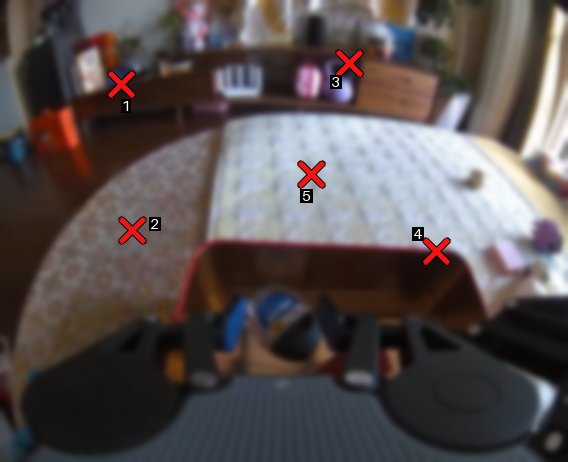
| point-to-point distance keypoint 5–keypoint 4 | 19.7 cm |
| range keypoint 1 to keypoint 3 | 142.9 cm |
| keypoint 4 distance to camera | 15.8 cm |
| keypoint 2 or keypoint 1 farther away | keypoint 1 |
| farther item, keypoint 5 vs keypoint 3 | keypoint 3 |
